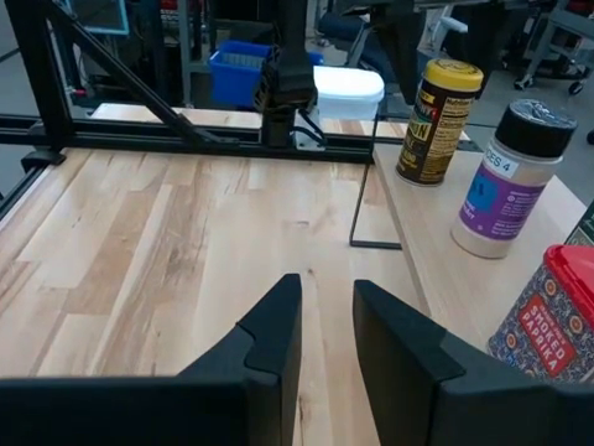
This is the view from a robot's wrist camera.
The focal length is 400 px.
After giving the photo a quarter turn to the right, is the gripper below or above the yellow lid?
above

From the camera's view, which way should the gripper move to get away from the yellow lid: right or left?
left

